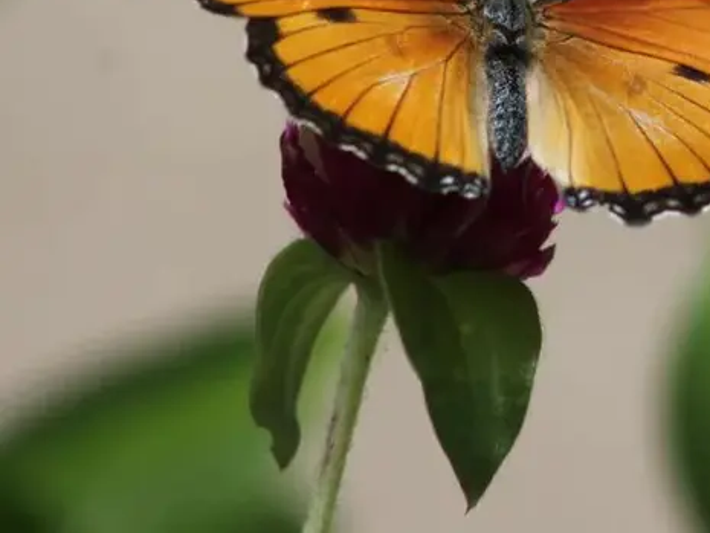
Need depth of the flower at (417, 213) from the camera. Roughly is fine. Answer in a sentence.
The flower at (417, 213) lies at roughly 19 centimetres from the camera.

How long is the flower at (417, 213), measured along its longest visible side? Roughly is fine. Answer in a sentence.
The maximum extent of the flower at (417, 213) is roughly 2 centimetres.

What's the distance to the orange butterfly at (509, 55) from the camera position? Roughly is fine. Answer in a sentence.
From where the picture was taken, the orange butterfly at (509, 55) is about 20 centimetres away.

